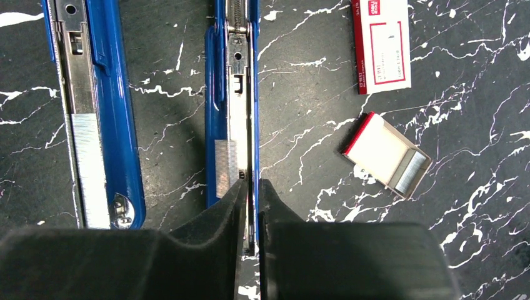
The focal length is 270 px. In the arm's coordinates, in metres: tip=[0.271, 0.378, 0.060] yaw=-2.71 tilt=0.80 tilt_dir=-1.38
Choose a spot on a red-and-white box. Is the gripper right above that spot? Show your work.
Red-and-white box: at (380, 15)
Going straight down, the gripper lands at: (246, 179)
Error right in the picture: about 0.099 m
Error up in the picture: about 0.110 m
Picture right, in the arm's axes = (cos(yaw), sin(yaw)) = (cos(-2.71), sin(-2.71)) = (-0.908, -0.418)
Picture up, in the arm's axes = (-sin(yaw), cos(yaw)) = (0.418, -0.908)
Move = error right * picture right + error up * picture up = 0.099 * (-0.908, -0.418) + 0.110 * (0.418, -0.908) = (-0.044, -0.141) m
Target = tip + move = (0.271, 0.378) + (-0.044, -0.141) = (0.227, 0.237) m
Length of the move = sqrt((-0.044)^2 + (-0.141)^2) = 0.148 m
Lined up (within 0.02 m)? 0.148 >= 0.02, so no
